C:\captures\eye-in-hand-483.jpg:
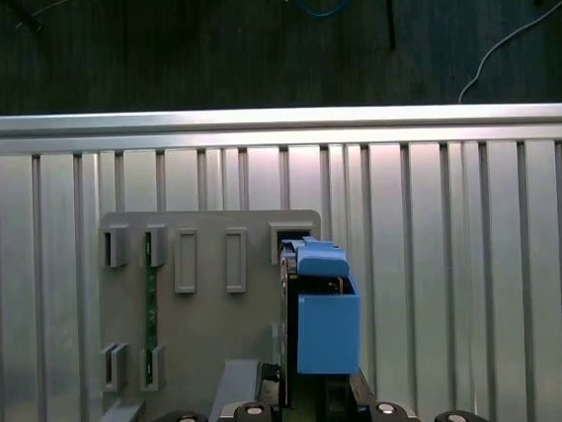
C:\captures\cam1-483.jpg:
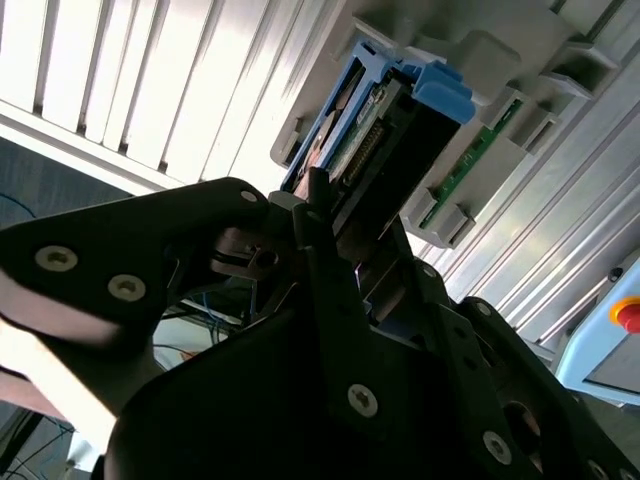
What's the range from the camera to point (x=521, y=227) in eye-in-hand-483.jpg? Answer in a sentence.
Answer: Point (x=521, y=227) in eye-in-hand-483.jpg sits about 383 mm away.
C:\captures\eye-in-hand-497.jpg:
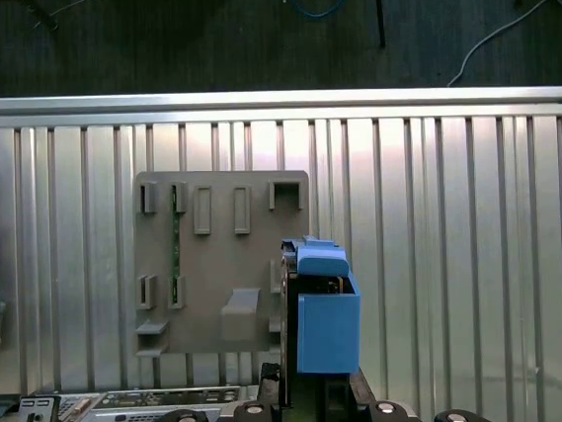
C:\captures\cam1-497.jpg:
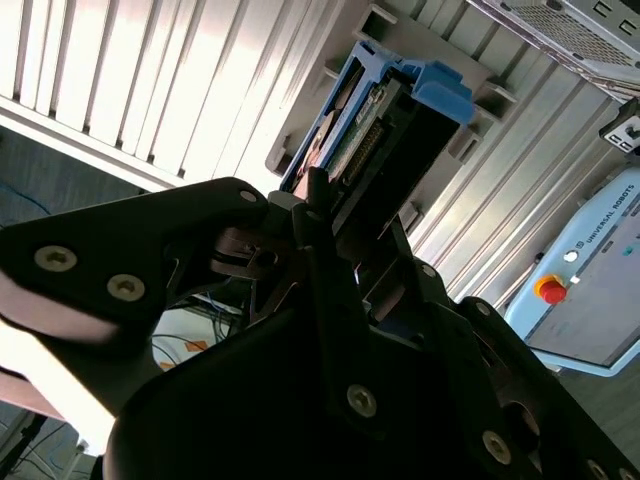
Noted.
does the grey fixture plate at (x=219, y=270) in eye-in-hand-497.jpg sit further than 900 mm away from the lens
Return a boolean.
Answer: False
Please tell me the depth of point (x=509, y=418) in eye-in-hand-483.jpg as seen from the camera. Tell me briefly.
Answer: Depth: 376 mm.
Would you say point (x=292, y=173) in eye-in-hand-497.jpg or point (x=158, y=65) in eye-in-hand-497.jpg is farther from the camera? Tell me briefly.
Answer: Point (x=158, y=65) in eye-in-hand-497.jpg.
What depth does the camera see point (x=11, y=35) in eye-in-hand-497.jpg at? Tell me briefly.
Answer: Close to 1301 mm.
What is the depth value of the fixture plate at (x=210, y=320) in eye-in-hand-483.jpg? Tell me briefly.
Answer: Close to 364 mm.
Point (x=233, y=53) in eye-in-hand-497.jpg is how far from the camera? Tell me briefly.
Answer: 1312 mm from the camera.
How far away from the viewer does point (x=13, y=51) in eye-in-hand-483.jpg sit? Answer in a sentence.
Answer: It's roughly 1203 mm from the lens.
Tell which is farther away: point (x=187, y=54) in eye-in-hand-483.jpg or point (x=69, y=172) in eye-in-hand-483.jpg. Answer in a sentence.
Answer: It's point (x=187, y=54) in eye-in-hand-483.jpg.
